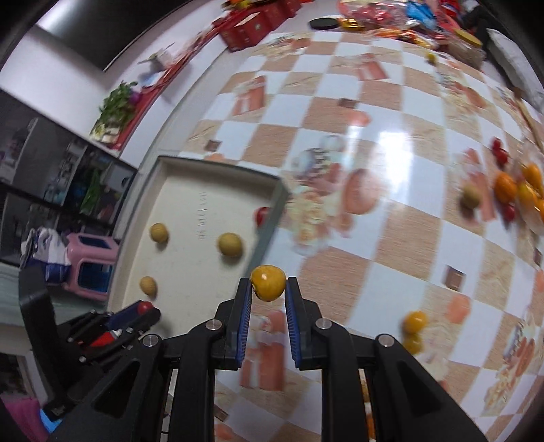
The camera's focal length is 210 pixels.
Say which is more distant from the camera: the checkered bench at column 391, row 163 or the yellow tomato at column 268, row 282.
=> the checkered bench
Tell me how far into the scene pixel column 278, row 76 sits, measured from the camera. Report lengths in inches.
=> 11.3 inches
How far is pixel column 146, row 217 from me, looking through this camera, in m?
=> 0.291 meters
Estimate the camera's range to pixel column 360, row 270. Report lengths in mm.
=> 181 millimeters
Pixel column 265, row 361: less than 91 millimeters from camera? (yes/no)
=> no
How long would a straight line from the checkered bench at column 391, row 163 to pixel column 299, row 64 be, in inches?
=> 10.1 inches
